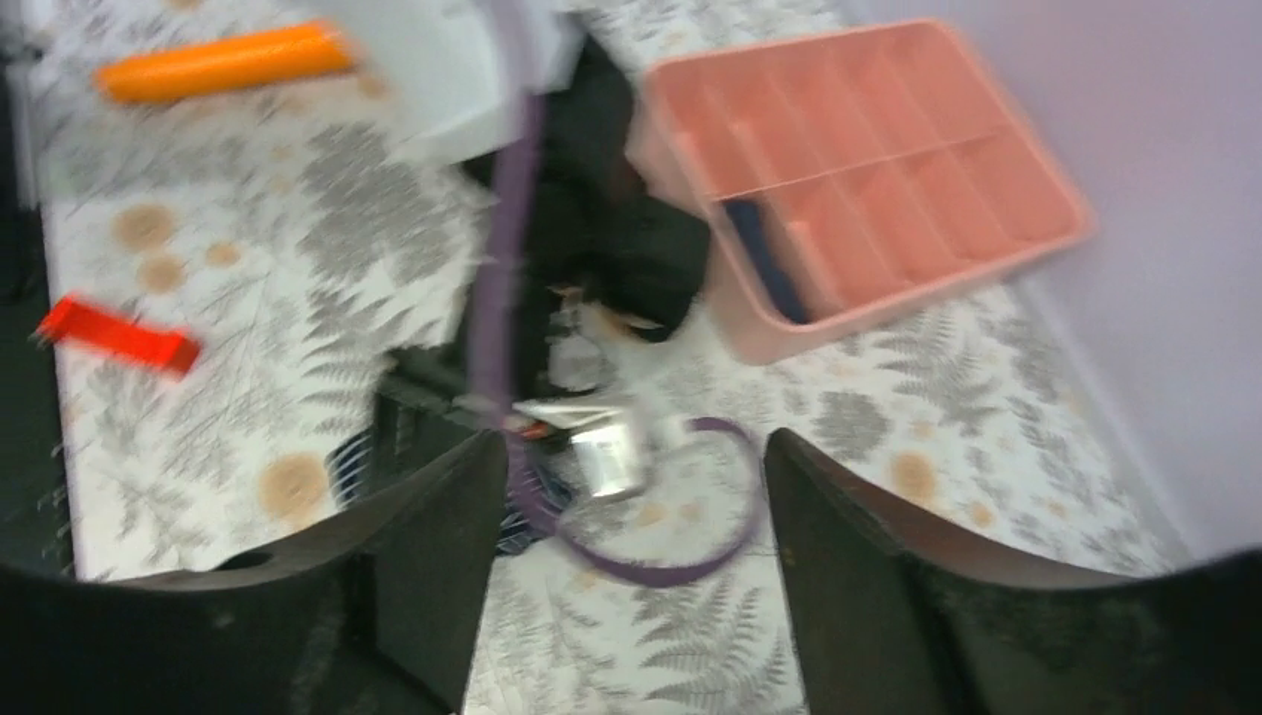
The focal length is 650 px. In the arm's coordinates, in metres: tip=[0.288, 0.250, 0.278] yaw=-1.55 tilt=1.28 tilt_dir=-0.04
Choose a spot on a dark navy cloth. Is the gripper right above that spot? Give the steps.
Dark navy cloth: pixel (353, 455)
Where the gripper would land: (544, 564)
Offset right in the image ≈ -0.117 m
Offset up in the image ≈ 0.055 m
Image right, in the arm's axes = (cos(yaw), sin(yaw)) = (cos(-1.55), sin(-1.55)) = (0.021, -1.000)
Image up, in the arm's axes = (-sin(yaw), cos(yaw)) = (1.000, 0.021)
Move = offset right × image right + offset up × image up = -0.117 × (0.021, -1.000) + 0.055 × (1.000, 0.021) = (0.053, 0.118) m
Target = tip + move = (0.288, 0.250) + (0.053, 0.118) = (0.341, 0.368) m
Length of the move = √(0.053² + 0.118²) = 0.129 m
Lined up (within 0.02 m)? 0.129 ≥ 0.02, so no
